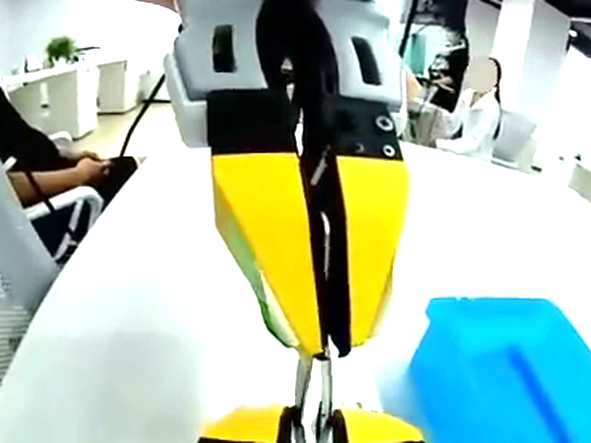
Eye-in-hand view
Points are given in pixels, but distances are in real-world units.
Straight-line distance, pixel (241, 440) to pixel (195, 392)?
104 millimetres
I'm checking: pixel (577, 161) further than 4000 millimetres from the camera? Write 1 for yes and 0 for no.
0
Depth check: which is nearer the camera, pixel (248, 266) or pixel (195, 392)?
Pixel (248, 266)
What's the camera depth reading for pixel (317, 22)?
107 millimetres
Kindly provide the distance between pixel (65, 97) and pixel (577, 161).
4691 millimetres
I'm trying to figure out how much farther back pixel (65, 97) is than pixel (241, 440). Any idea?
2489 millimetres
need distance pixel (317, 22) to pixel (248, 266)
89 millimetres
